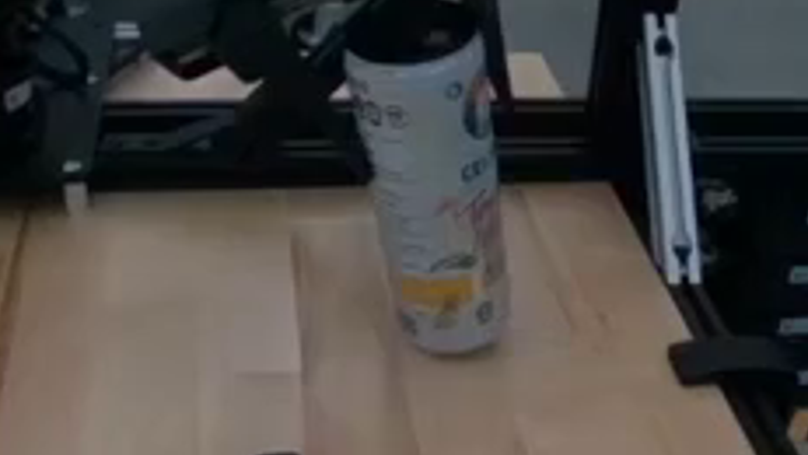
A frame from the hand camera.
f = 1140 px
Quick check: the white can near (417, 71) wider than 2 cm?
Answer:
yes
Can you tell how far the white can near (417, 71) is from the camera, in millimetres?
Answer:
446
